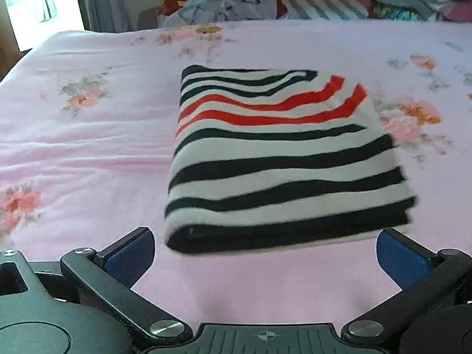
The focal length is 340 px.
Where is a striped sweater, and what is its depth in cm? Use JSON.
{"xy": [283, 157], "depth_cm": 30.2}
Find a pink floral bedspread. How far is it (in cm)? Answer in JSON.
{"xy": [59, 164], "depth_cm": 35.5}
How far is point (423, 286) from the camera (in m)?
0.07
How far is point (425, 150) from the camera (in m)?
0.37
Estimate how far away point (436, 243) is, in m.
0.27
